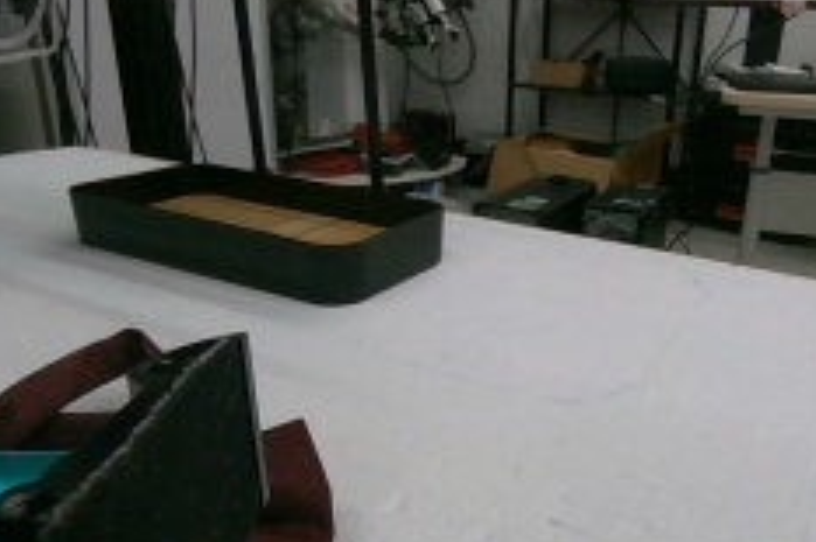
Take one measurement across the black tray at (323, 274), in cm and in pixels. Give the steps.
Actual size: about 20.2 cm
Edge pixels: (73, 202), (436, 261)
Size in the image = sqrt((436 - 73)^2 + (261 - 202)^2) = 368 px
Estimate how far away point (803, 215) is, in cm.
180.7
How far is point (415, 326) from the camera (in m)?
0.34
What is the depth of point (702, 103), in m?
2.72
